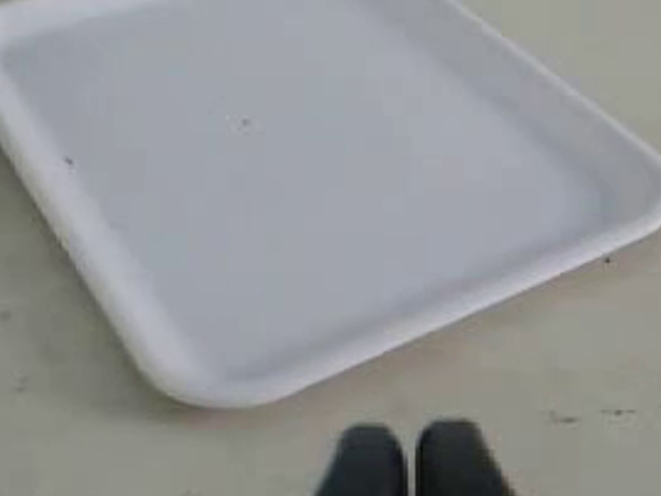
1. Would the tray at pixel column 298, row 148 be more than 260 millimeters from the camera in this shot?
Yes.
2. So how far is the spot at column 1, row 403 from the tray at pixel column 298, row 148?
~145 millimeters.
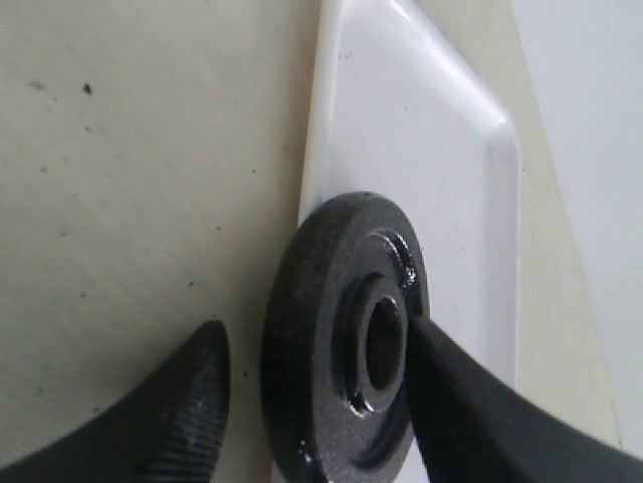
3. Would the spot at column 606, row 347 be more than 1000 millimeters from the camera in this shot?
No.
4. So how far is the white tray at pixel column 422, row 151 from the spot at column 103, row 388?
~163 millimeters.
